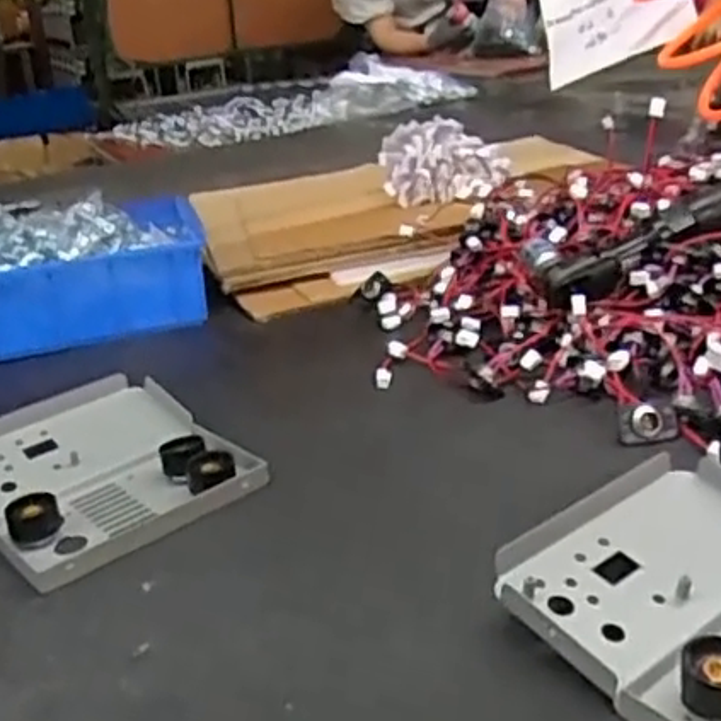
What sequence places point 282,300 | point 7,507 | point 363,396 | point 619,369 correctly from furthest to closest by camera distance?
point 282,300 > point 363,396 > point 619,369 > point 7,507

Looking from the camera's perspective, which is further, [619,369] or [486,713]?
[619,369]

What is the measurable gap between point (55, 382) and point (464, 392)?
0.381 meters

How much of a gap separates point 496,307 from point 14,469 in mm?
400

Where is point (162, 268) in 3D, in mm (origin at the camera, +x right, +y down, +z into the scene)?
(-190, -89, 915)

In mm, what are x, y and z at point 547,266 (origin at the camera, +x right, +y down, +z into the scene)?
(151, -77, 784)

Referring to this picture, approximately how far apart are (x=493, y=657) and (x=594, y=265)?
1.308 ft

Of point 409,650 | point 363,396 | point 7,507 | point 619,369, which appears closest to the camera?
point 409,650

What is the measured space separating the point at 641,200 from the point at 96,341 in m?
0.509

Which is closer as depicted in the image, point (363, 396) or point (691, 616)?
point (691, 616)

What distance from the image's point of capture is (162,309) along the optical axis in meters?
0.913

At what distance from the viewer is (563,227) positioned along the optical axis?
82.2cm

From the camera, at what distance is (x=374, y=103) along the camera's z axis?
2.157 m

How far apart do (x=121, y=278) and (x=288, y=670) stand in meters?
0.529

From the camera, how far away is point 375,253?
0.983 m

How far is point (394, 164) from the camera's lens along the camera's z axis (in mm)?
1118

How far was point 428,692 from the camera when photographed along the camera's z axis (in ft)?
1.425

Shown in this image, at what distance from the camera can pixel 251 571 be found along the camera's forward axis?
53.3 cm

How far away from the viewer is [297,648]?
0.472 meters

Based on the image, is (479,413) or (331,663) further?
(479,413)

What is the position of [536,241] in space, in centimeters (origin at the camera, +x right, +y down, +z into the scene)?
(14.5, -10.0, 80.1)

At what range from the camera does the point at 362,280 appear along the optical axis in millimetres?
940

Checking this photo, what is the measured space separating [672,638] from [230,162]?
5.182 feet
